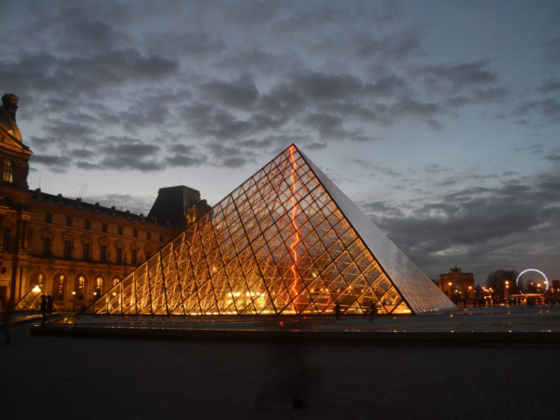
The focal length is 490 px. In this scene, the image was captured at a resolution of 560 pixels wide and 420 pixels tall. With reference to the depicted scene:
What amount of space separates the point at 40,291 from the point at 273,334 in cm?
3576

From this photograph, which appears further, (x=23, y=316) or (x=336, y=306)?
(x=23, y=316)

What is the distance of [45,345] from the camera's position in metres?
12.4

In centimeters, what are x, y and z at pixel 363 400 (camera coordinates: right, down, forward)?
(92, 208, 541)

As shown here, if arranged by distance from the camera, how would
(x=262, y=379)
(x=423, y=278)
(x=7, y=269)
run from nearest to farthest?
(x=262, y=379), (x=423, y=278), (x=7, y=269)

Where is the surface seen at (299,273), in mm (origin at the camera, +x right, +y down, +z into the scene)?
(819, 2709, 21225)

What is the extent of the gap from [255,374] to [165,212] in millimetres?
65295

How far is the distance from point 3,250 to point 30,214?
14.4ft

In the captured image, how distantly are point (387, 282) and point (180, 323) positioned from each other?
26.4 feet

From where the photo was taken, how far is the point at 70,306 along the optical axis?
48.9 metres

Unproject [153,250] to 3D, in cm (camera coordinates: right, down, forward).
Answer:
(-1593, 514, 6241)

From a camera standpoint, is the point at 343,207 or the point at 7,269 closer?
the point at 343,207

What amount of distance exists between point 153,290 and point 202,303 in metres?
3.46

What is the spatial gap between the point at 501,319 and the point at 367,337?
868cm

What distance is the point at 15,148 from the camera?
140 feet

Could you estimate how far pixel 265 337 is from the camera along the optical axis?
11380mm

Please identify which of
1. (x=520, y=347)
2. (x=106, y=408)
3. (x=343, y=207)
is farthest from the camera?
(x=343, y=207)

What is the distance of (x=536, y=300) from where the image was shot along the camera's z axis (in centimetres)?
5930

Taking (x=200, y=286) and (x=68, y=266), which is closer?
(x=200, y=286)

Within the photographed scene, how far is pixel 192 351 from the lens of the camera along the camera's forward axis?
409 inches

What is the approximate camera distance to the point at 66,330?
1524 centimetres

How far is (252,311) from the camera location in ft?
70.6

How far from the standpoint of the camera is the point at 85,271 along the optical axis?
51.8 m
